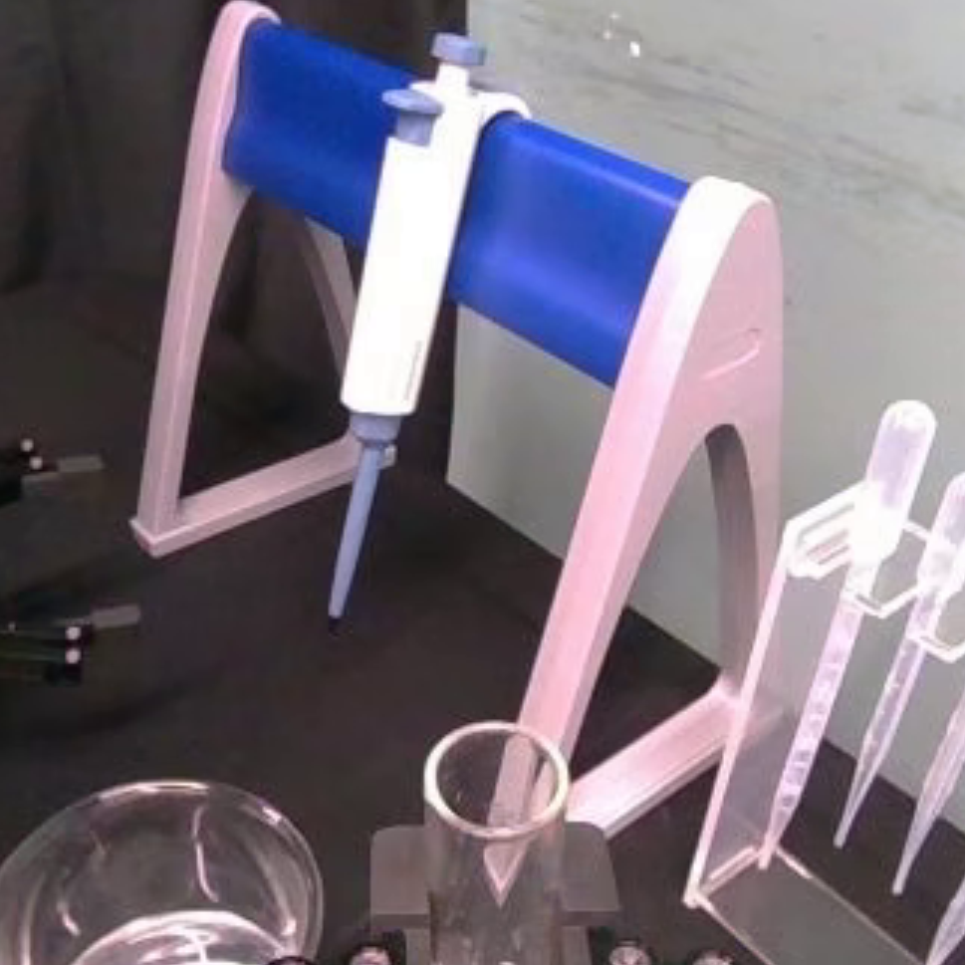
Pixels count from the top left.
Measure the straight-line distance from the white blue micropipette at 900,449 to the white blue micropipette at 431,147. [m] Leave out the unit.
0.184
